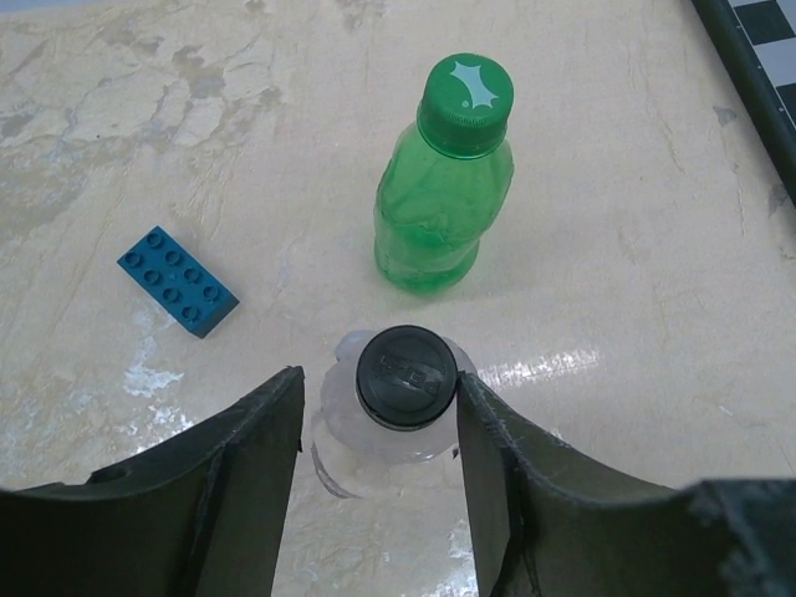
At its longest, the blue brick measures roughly 6.6 cm.
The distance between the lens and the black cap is 13.7 cm.
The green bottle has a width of 4.9 cm.
